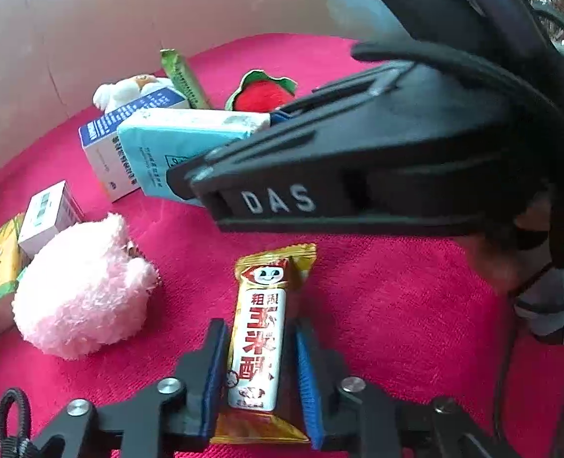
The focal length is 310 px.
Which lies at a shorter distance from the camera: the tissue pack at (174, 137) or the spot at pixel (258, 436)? Going with the spot at pixel (258, 436).
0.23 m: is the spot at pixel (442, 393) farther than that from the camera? Nope
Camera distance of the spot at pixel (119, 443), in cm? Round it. Depth: 6 cm.
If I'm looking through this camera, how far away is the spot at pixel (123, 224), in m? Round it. Roughly 0.13 m.
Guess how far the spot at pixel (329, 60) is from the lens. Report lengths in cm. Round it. Its depth is about 39 cm.
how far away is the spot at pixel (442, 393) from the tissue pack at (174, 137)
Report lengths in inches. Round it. They're about 6 in apart.
